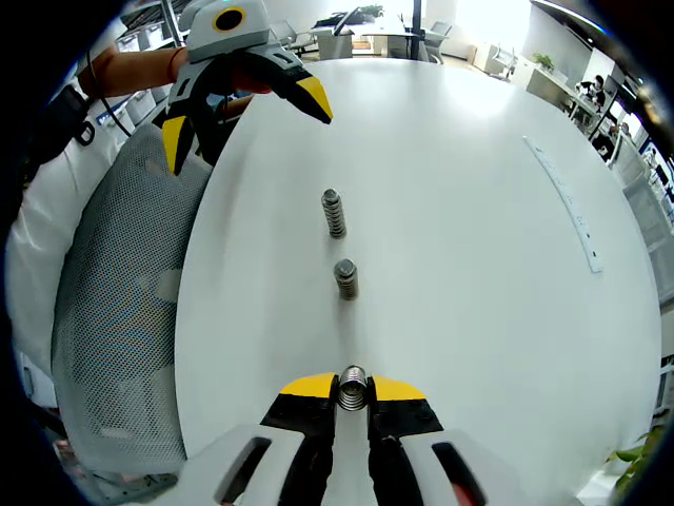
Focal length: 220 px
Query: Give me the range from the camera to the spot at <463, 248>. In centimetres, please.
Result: 20.6 centimetres
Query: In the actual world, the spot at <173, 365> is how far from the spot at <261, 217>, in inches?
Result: 8.4 inches
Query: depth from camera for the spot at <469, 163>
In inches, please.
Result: 9.9 inches
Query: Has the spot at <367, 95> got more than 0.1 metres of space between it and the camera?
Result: yes
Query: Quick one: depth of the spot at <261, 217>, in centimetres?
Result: 23.3 centimetres
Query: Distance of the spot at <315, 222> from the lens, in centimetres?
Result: 22.5 centimetres
